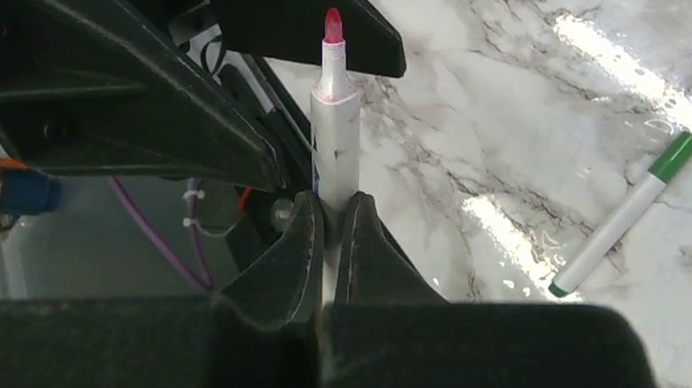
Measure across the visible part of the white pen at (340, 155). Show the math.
Actual size ≈ 1.2 cm
Endpoints: (312, 155), (359, 155)
Apparent size = 359 − 312 = 47 px
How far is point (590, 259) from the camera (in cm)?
30.8
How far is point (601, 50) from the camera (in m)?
0.333
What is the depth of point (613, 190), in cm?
31.4
